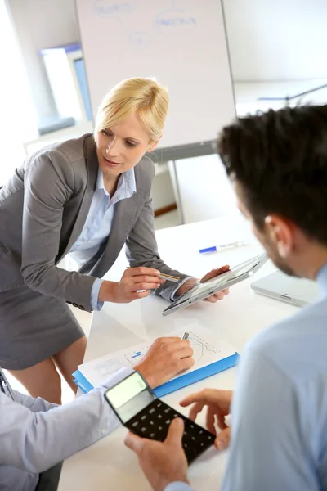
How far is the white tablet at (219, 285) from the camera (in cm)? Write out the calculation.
Endpoints: (163, 310), (267, 260)
Actual size ≈ 28.2 cm
Size in pixels = √((267 - 163)² + (310 - 260)²) = 115 px
Focal length ≈ 520 px
Depth = focal length · actual size / size in pixels = 520 · 28.2 / 115 = 127.5 cm
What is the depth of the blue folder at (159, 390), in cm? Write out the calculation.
Endpoints: (75, 383), (236, 365)
Actual size ≈ 32.4 cm
Size in pixels = √((236 - 75)² + (383 - 365)²) = 162 px
Depth = focal length · actual size / size in pixels = 520 · 32.4 / 162 = 104.0 cm
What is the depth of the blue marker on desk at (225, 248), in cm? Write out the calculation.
Endpoints: (198, 252), (245, 243)
Actual size ≈ 15.2 cm
Size in pixels = √((245 - 198)² + (252 - 243)²) = 48 px
Depth = focal length · actual size / size in pixels = 520 · 15.2 / 48 = 164.7 cm
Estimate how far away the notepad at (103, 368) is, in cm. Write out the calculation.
Endpoints: (83, 393), (226, 342)
Actual size ≈ 31.7 cm
Size in pixels = √((226 - 83)² + (393 - 342)²) = 152 px
Depth = focal length · actual size / size in pixels = 520 · 31.7 / 152 = 108.4 cm
